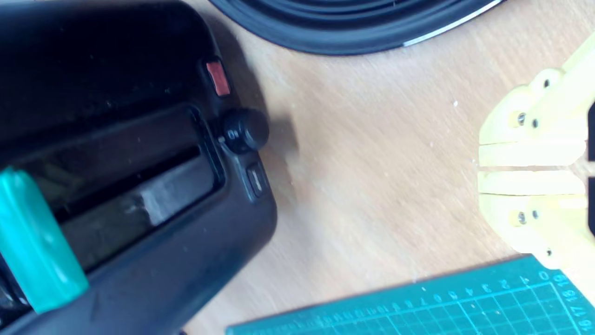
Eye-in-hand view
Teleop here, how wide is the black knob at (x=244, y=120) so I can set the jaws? 3.8 cm
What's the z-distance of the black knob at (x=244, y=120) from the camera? 26.6 cm
